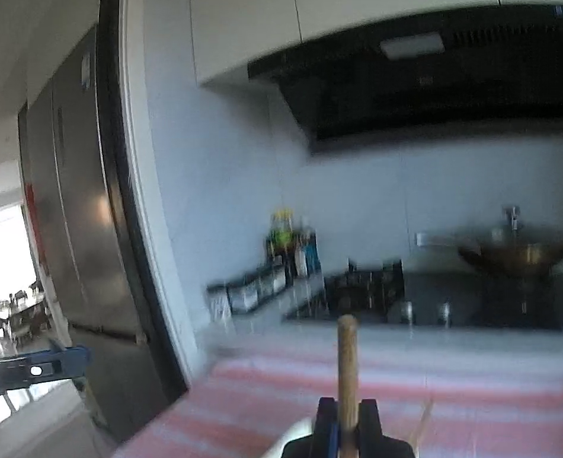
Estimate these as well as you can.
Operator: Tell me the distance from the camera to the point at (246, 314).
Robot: Approximately 1056 mm
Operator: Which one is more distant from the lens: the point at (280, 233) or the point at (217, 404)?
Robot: The point at (280, 233)
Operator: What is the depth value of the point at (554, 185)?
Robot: Approximately 893 mm
